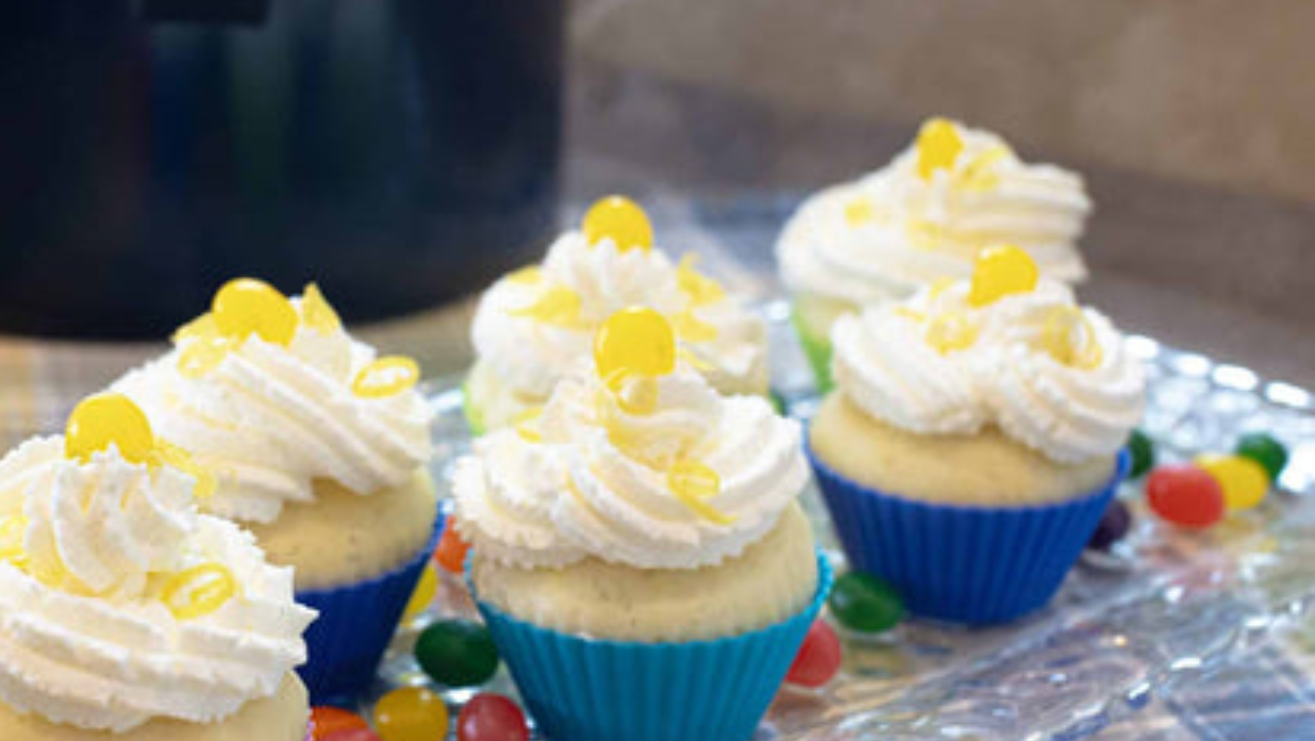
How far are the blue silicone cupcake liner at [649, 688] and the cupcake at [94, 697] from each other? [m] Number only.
0.123

